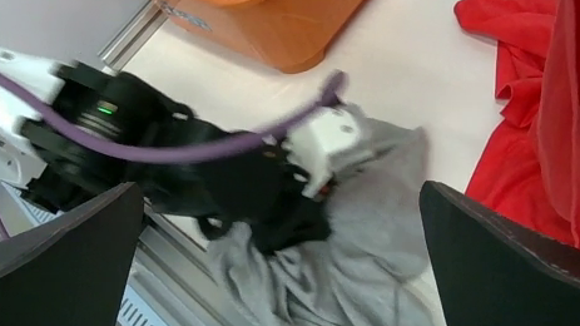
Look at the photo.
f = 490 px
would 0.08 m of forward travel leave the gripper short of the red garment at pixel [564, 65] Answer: yes
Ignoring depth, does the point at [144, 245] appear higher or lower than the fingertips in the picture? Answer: lower
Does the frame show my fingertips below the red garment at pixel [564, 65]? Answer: yes
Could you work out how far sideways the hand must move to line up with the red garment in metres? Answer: right by 0.170
